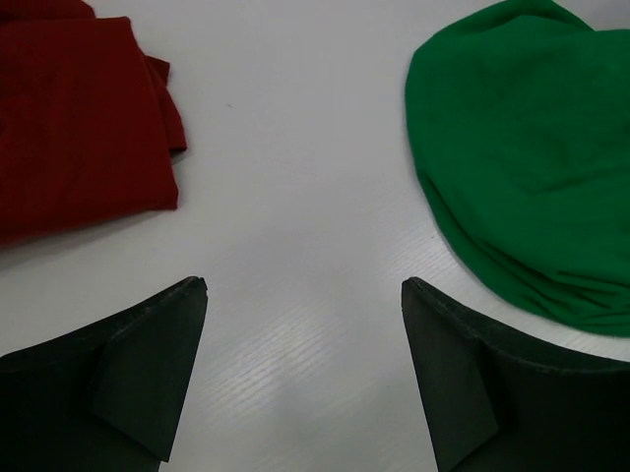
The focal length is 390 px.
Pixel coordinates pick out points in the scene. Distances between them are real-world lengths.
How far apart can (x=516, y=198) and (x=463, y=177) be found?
0.045 m

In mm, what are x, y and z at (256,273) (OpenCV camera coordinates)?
(-50, 26, 314)

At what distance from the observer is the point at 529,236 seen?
291 millimetres

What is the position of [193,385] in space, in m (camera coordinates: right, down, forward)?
(-0.092, 0.107, 0.285)

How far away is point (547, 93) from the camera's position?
340 millimetres

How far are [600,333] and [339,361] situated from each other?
0.202 m

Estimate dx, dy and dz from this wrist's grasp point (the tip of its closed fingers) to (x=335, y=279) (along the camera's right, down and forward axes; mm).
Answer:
(20, 15, 162)

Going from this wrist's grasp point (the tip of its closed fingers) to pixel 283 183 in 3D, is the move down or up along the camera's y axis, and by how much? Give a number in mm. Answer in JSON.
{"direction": "up", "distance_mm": 68}

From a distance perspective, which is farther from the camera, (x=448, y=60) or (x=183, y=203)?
(x=448, y=60)

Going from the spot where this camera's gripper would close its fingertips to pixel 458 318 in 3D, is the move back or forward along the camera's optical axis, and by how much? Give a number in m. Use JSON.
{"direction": "back", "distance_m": 0.051}

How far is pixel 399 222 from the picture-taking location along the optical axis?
327 millimetres

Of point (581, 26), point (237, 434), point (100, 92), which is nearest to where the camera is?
point (237, 434)

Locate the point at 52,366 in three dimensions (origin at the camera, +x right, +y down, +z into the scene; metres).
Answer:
(-0.046, 0.022, 0.066)

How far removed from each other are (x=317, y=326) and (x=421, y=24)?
33.5 cm

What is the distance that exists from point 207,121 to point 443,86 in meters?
0.225

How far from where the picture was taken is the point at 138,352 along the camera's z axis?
9.4 cm

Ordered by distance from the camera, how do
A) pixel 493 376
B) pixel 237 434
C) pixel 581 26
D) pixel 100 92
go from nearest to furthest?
1. pixel 493 376
2. pixel 237 434
3. pixel 100 92
4. pixel 581 26

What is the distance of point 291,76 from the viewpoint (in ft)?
1.258

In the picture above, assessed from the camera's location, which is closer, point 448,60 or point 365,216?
point 365,216

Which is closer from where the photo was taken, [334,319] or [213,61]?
[334,319]

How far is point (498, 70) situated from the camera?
356 mm

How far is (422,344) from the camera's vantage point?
0.121 m

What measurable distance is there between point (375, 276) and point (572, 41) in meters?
0.268

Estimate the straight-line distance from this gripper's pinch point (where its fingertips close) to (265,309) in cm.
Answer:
16.3

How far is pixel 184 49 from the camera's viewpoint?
1.305 ft

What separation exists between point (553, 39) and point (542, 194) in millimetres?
146

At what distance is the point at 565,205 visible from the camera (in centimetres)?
30.4
